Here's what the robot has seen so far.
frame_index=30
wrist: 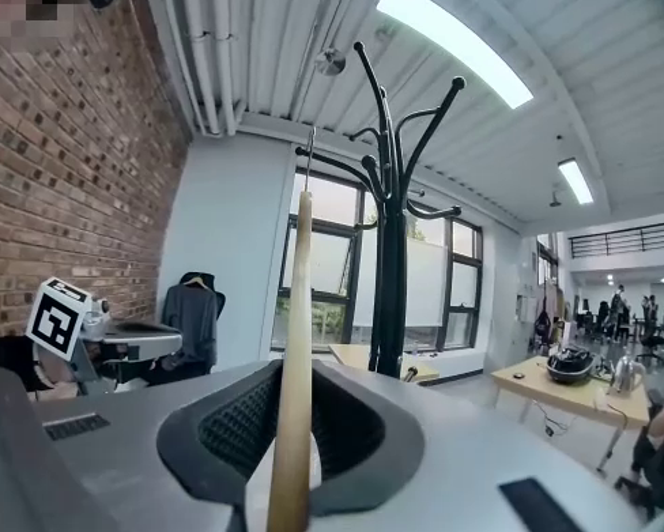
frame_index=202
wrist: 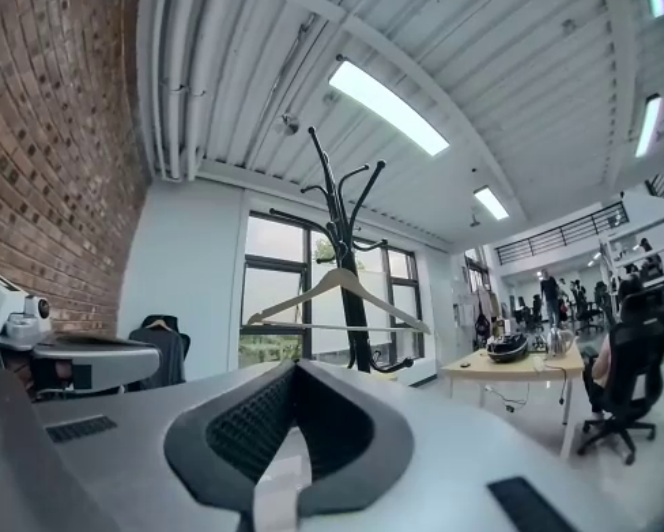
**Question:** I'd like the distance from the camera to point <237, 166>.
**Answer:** 2.03 m

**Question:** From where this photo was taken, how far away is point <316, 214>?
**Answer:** 2.68 m

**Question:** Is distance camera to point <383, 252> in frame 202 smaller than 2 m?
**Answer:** No

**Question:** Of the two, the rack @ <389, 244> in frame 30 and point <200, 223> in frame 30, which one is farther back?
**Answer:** Point <200, 223> in frame 30

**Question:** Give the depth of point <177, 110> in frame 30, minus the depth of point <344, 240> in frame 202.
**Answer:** 0.50 m

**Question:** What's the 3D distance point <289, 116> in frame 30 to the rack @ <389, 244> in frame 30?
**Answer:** 2.16 m

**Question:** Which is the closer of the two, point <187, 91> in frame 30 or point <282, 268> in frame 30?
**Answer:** Point <187, 91> in frame 30

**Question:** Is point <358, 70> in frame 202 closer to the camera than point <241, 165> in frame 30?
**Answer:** Yes

